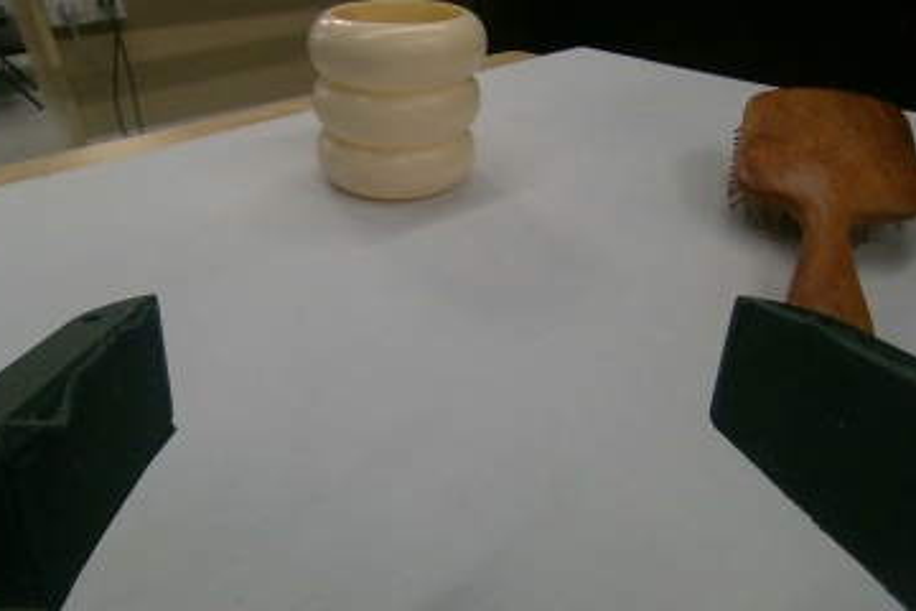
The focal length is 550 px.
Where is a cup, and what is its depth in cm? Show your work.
Position in the image: (395, 103)
Endpoints: (314, 100), (479, 100)
Size in pixels = 479 − 314 = 165 px
Physical size ≈ 9.8 cm
Distance = focal length × physical size / size in pixels = 550 × 9.8 / 165 = 32.7 cm
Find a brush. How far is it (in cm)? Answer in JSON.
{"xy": [828, 166], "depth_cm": 28.2}
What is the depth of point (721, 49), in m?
0.70
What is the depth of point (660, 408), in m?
0.21
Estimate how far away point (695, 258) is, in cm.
28.9
